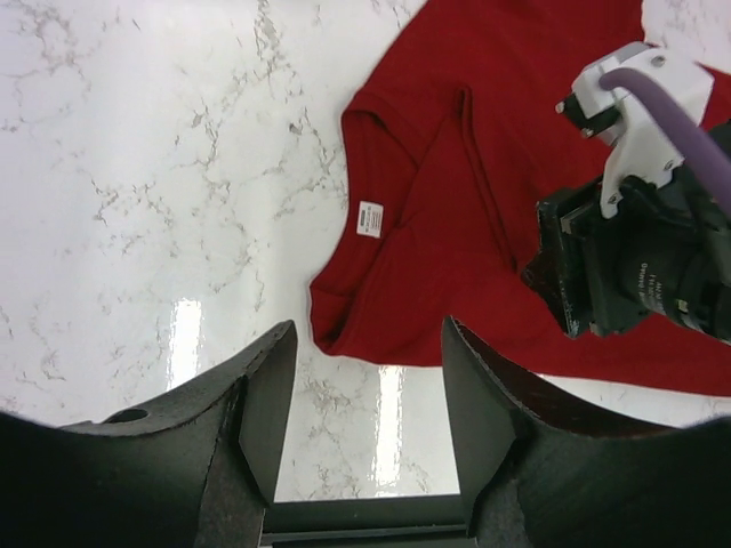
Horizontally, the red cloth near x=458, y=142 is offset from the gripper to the right.
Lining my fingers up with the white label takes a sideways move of 0.2 centimetres right.
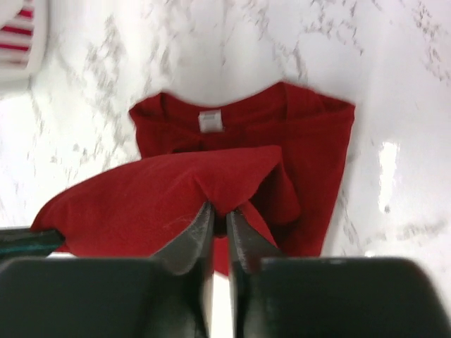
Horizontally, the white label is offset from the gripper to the left.
